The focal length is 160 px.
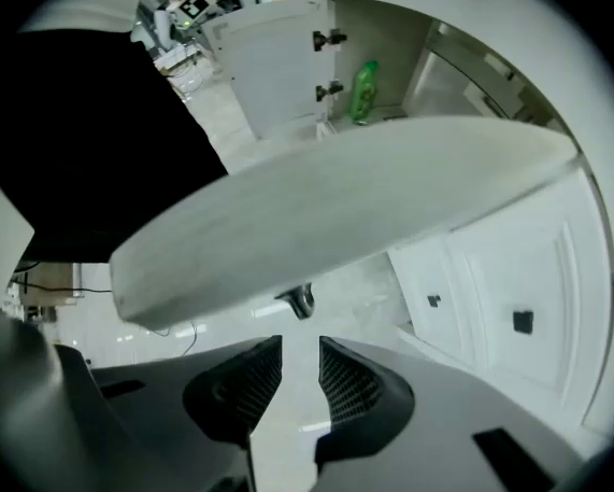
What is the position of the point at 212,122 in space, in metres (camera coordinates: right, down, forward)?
(-0.687, -0.929, 0.945)

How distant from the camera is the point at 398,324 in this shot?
583 millimetres

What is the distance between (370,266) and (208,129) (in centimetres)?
136.8

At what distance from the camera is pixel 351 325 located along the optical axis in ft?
1.974

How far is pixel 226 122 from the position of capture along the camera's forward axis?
928 millimetres

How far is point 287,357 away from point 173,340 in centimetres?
67.9

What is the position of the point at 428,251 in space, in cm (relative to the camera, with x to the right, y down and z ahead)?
(25.3, 0.8, 29.5)

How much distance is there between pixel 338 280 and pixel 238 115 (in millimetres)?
1261

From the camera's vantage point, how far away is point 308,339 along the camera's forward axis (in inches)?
23.90

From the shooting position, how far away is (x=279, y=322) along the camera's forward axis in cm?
64.2

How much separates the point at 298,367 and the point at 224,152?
121.7 cm

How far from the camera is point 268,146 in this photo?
839 mm

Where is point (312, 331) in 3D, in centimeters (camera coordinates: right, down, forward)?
(2.3, 34.8, 61.3)

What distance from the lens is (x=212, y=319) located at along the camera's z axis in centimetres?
68.3

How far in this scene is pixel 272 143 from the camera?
0.842 metres

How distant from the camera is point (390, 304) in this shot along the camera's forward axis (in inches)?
23.93

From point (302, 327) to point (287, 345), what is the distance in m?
0.103
